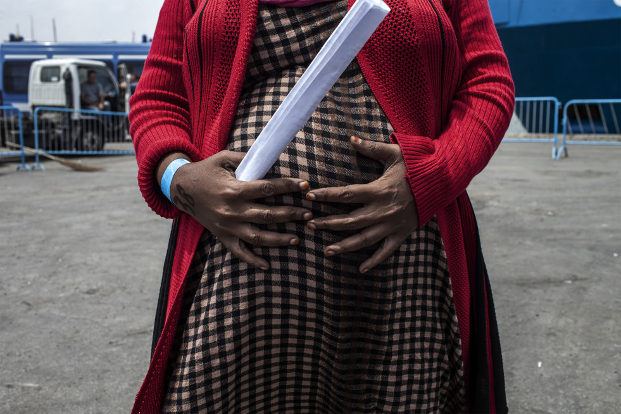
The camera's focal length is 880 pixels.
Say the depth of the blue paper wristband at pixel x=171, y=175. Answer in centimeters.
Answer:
Approx. 112.4cm
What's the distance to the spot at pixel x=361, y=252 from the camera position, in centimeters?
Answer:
Approx. 111.2cm
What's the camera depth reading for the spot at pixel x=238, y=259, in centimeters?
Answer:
Approx. 110.7cm
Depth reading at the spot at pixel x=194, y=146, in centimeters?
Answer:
Approx. 115.4cm
